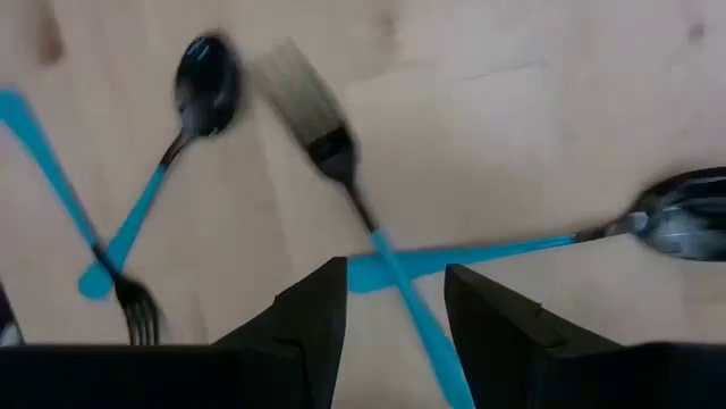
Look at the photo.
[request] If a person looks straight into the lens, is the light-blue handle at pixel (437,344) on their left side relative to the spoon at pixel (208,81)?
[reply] yes
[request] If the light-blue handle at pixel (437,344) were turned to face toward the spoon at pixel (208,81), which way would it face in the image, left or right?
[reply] left
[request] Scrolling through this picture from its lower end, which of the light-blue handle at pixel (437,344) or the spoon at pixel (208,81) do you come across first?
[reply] the light-blue handle
